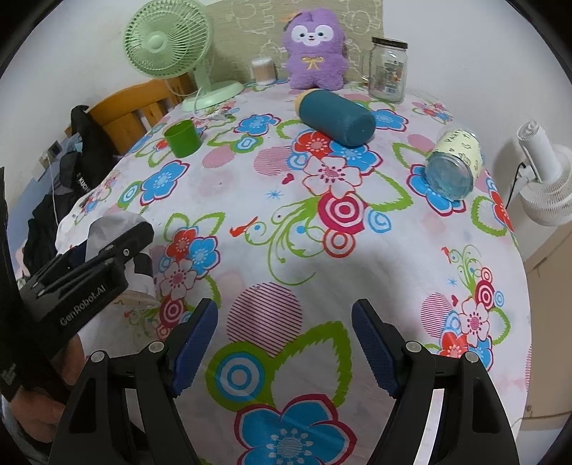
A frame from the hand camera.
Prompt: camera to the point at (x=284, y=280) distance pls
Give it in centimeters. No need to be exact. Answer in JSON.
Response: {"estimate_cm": 17}

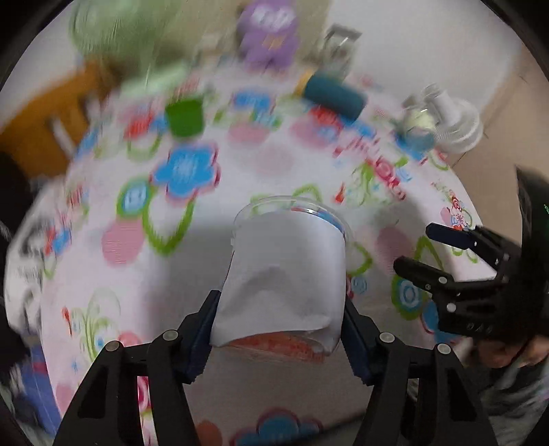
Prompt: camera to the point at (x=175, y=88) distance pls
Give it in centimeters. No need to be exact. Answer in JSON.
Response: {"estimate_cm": 29}

